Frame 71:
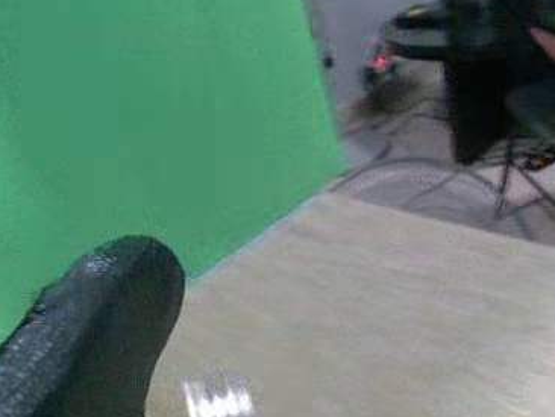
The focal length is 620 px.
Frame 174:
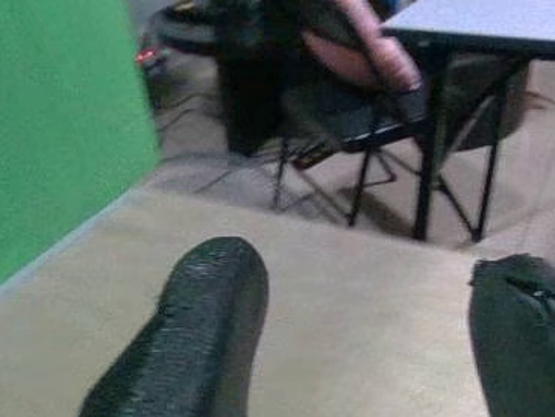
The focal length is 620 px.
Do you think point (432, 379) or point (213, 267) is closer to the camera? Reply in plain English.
Point (213, 267) is nearer the lens.

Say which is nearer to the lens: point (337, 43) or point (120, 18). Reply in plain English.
Point (120, 18) is closer to the camera.

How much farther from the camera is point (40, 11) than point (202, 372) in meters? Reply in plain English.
Point (40, 11) sits 0.301 m further back.

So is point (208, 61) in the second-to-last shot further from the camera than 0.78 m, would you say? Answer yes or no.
no

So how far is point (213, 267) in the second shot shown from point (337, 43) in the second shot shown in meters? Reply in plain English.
I'd say 1.133 m.

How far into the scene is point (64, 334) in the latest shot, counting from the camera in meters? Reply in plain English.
Depth: 0.355 m.

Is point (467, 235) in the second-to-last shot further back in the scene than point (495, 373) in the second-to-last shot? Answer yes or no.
yes

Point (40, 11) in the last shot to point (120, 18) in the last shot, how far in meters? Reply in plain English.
approx 0.063 m

